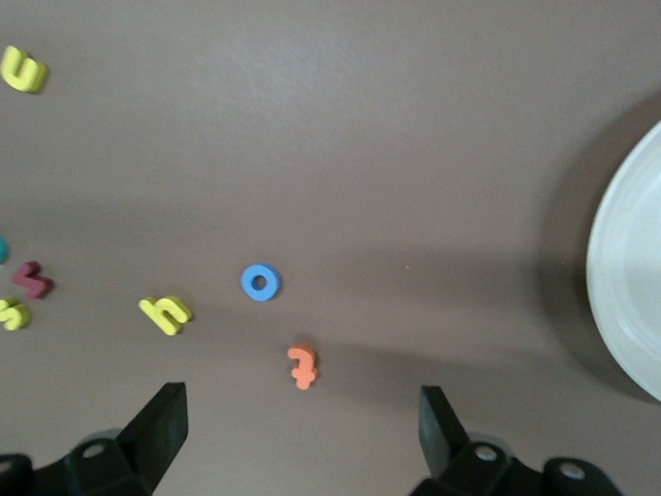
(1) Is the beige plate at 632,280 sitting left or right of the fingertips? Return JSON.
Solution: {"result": "right"}
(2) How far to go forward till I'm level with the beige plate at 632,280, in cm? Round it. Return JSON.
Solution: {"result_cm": 7}
